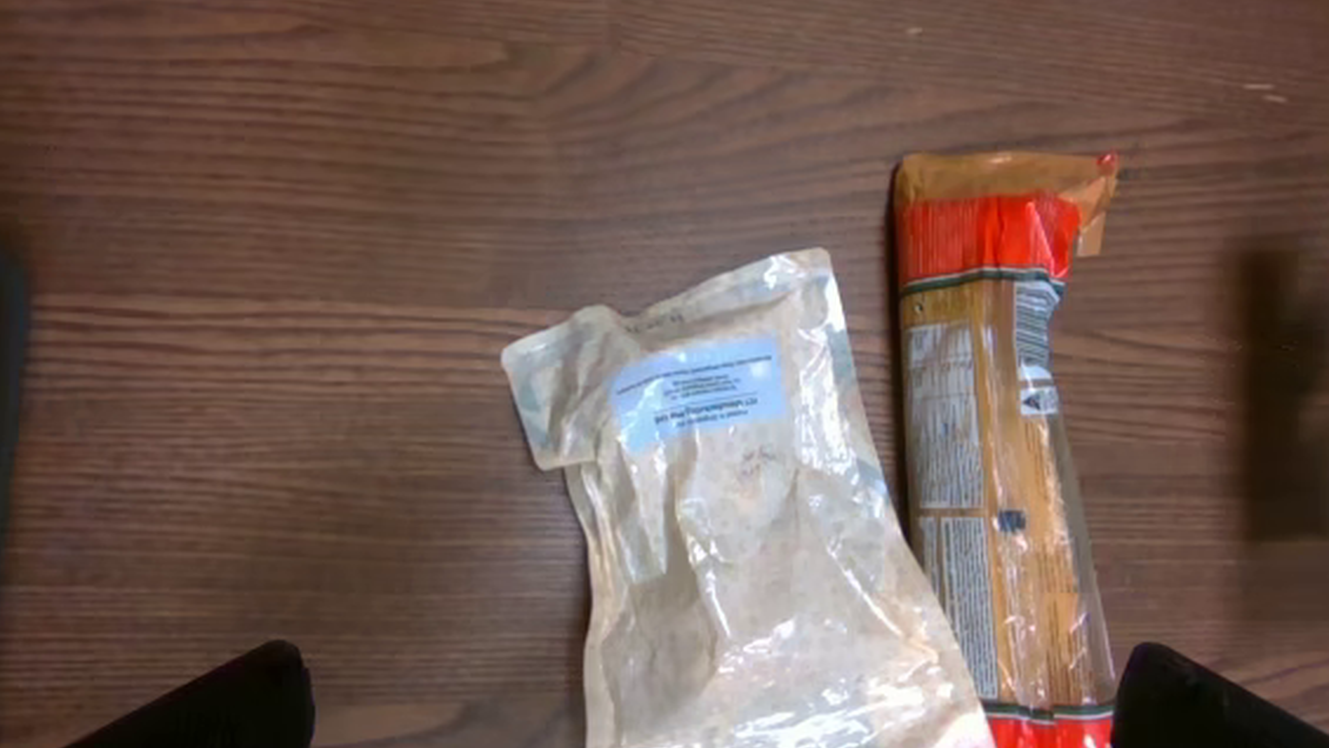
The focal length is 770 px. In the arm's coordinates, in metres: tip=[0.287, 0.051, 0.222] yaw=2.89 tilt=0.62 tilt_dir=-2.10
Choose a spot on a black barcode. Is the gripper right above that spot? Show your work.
Black barcode: pixel (1033, 292)
Where the gripper would land: (591, 573)
Error right in the image ≈ 0.171 m
Error up in the image ≈ 0.114 m
Image right, in the arm's axes = (cos(yaw), sin(yaw)) = (cos(2.89), sin(2.89)) = (-0.969, 0.249)
Image up, in the arm's axes = (-sin(yaw), cos(yaw)) = (-0.249, -0.969)
Move = error right × image right + error up × image up = 0.171 × (-0.969, 0.249) + 0.114 × (-0.249, -0.969) = (-0.194, -0.068) m
Goal = tip + move = (0.287, 0.051) + (-0.194, -0.068) = (0.093, -0.017) m
Length of the move = √((-0.194)² + (-0.068)²) = 0.206 m
Lined up (within 0.02 m)? 0.206 ≥ 0.02, so no
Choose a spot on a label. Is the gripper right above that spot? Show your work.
Label: pixel (709, 386)
Where the gripper would land: (591, 573)
Error right in the image ≈ 0.043 m
Error up in the image ≈ 0.074 m
Image right, in the arm's axes = (cos(yaw), sin(yaw)) = (cos(2.89), sin(2.89)) = (-0.969, 0.249)
Image up, in the arm's axes = (-sin(yaw), cos(yaw)) = (-0.249, -0.969)
Move = error right × image right + error up × image up = 0.043 × (-0.969, 0.249) + 0.074 × (-0.249, -0.969) = (-0.060, -0.061) m
Goal = tip + move = (0.287, 0.051) + (-0.060, -0.061) = (0.227, -0.010) m
Length of the move = √((-0.060)² + (-0.061)²) = 0.086 m
Lined up (within 0.02 m)? 0.086 ≥ 0.02, so no
